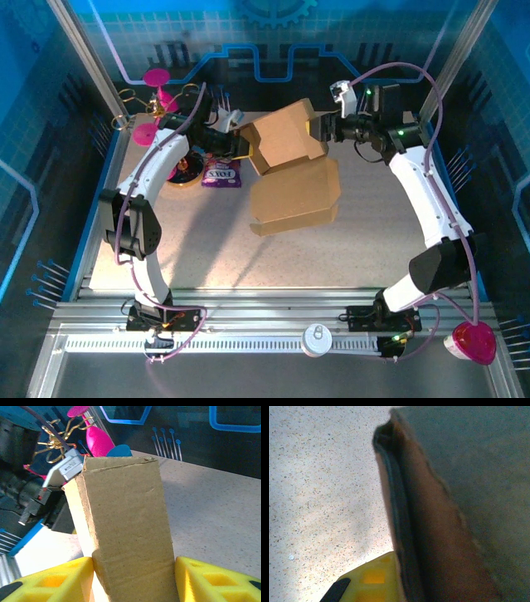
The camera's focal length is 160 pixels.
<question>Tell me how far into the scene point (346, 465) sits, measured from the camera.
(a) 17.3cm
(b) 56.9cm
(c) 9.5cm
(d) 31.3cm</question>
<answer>(d) 31.3cm</answer>
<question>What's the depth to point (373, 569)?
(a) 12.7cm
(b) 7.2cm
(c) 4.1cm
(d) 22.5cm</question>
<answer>(b) 7.2cm</answer>
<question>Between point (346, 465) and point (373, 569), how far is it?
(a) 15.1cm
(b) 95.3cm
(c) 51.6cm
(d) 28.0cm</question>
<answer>(d) 28.0cm</answer>
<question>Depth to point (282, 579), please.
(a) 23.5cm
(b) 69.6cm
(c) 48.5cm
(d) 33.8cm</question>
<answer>(a) 23.5cm</answer>
